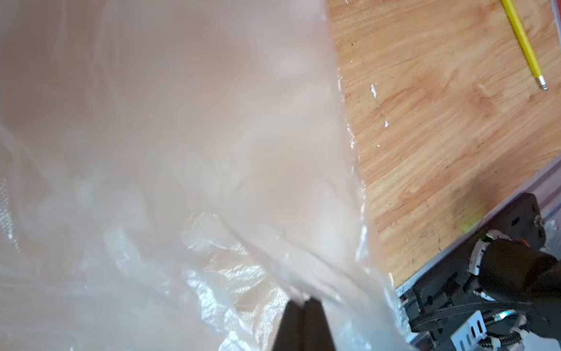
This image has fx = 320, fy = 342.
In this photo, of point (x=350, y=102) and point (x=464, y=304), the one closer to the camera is point (x=350, y=102).
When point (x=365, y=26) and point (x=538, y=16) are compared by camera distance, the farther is point (x=538, y=16).
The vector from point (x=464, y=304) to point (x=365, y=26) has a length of 12.0 in.
